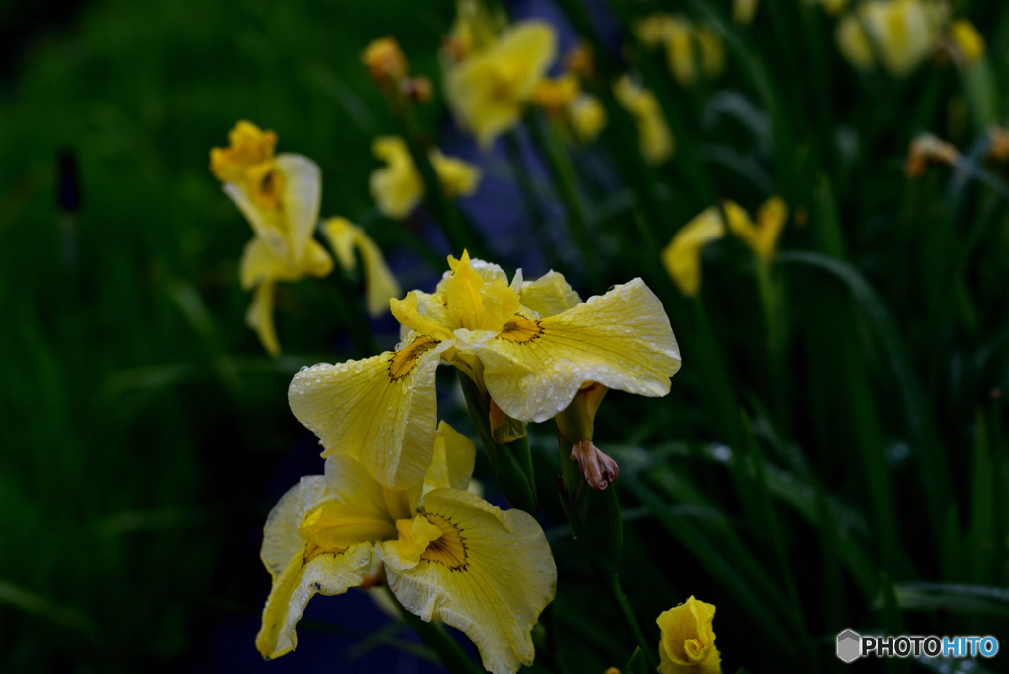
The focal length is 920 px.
What is the length of the yellow iris flower located at x=491, y=353 at its widest or tallest, whichever is longer? Reply in plain English. I'd put the yellow iris flower located at x=491, y=353 at 12.1 centimeters.
